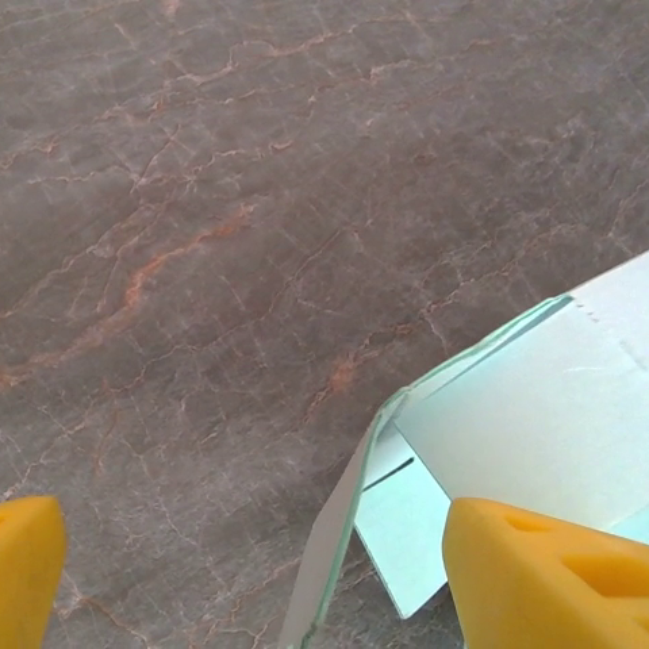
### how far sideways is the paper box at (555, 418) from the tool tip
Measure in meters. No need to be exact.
0.06 m right.

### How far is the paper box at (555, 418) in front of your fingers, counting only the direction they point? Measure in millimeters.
18 mm.

